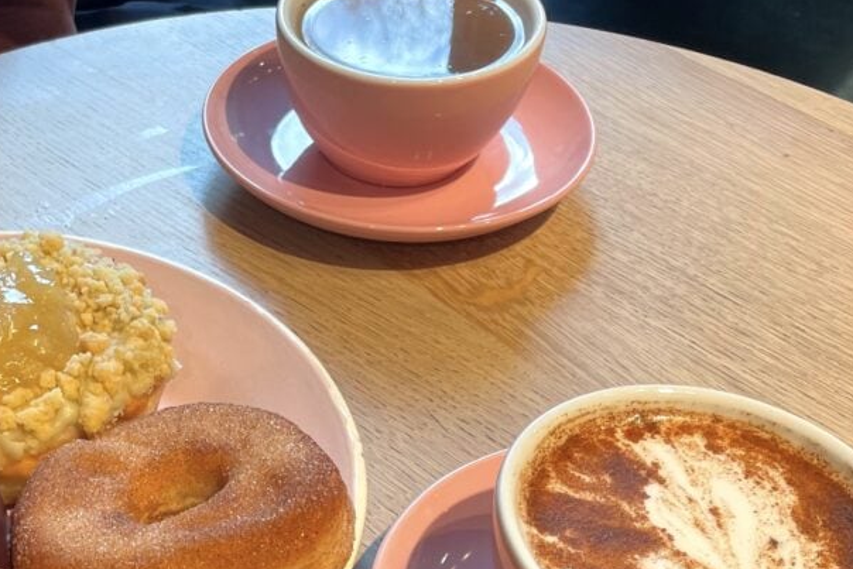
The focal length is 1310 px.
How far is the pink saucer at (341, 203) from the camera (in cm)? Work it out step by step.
Opposite edges: (201, 128), (591, 160)
Actual span ≈ 15.8 cm
Span in the image = √((591 − 201)² + (160 − 128)²) = 391 px
Depth = focal length × actual span / span in the image = 1310 × 15.8 / 391 = 52.9 cm
